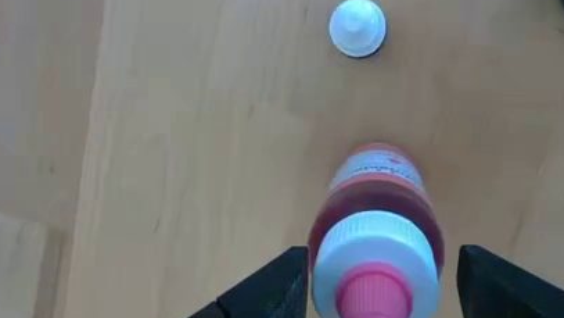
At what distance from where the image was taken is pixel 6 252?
8.81 inches

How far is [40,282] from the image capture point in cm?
22.4

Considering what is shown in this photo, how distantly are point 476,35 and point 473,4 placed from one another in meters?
0.01

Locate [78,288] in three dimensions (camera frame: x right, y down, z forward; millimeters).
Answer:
(-96, 62, 220)

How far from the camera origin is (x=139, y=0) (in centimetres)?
18.8

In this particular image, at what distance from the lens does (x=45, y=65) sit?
0.20 meters

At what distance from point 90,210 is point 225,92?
8.4 centimetres

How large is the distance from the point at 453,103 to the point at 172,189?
12.4cm

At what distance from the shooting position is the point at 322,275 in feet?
0.32

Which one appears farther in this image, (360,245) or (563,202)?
(563,202)

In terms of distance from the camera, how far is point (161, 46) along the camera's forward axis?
19.0 cm

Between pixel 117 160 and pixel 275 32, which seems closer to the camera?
pixel 275 32

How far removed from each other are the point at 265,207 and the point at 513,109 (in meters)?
0.11

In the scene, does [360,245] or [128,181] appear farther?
[128,181]

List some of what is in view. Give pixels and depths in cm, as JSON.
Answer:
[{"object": "pink food coloring bottle", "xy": [370, 233], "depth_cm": 9.4}, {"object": "small white-capped bottle", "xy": [355, 28], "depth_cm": 14.3}]

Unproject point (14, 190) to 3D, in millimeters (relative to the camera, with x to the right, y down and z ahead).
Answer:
(-121, 15, 216)

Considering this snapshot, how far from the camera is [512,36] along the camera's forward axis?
0.16m

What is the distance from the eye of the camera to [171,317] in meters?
0.21
